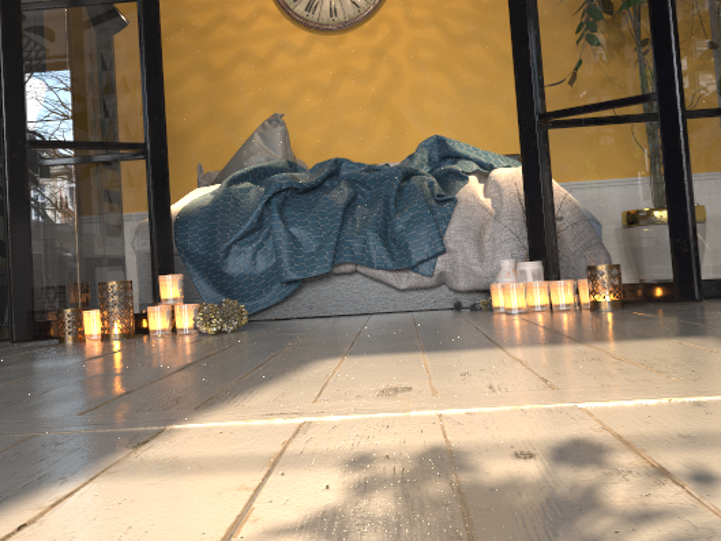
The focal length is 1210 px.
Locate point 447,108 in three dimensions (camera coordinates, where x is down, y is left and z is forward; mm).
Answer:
(-929, -498, 6900)

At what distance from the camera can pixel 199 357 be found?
8.64 feet

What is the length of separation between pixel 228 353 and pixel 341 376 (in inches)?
33.9

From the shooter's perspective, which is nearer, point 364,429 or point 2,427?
point 364,429

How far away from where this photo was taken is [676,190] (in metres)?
3.81

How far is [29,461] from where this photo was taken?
1.20 metres

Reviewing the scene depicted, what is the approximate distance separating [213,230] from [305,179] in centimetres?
47

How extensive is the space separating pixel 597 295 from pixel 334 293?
3.99ft

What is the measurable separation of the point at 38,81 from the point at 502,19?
360 centimetres

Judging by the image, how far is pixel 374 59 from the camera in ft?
22.7

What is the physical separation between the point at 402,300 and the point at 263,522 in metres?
3.92

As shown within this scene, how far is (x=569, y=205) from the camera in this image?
4.13 metres

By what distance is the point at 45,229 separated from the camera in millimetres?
3932

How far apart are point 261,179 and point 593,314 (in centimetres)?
192

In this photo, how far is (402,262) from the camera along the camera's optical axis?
181 inches

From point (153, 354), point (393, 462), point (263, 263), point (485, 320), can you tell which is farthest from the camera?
point (263, 263)

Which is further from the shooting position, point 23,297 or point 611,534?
point 23,297

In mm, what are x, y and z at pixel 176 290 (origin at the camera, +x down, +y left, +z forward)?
(66, 596, 3893)

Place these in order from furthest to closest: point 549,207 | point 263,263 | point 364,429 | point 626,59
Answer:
point 263,263 > point 549,207 > point 626,59 > point 364,429

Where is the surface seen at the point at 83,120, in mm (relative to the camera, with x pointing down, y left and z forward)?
(-511, 946, 4051)

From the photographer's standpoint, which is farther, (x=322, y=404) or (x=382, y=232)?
(x=382, y=232)

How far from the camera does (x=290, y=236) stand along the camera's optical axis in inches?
183

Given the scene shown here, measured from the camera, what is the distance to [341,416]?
141cm
